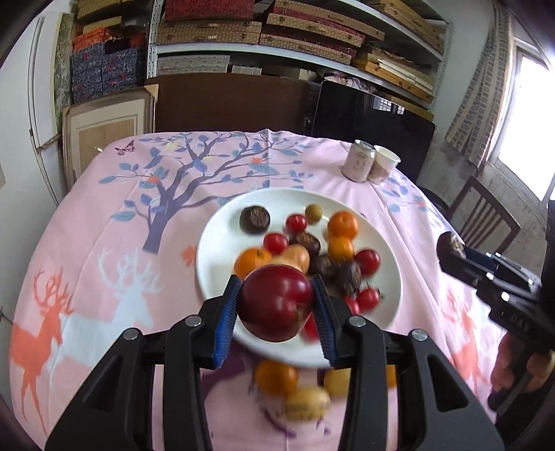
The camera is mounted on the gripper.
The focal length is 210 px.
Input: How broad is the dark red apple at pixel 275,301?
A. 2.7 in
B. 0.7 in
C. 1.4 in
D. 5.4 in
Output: C
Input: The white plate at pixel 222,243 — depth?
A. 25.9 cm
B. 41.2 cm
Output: A
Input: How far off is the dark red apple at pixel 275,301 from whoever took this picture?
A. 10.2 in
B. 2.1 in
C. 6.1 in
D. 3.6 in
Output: D
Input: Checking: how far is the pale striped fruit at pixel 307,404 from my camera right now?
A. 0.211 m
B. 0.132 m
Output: B
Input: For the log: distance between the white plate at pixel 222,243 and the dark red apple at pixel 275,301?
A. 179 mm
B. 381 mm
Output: A
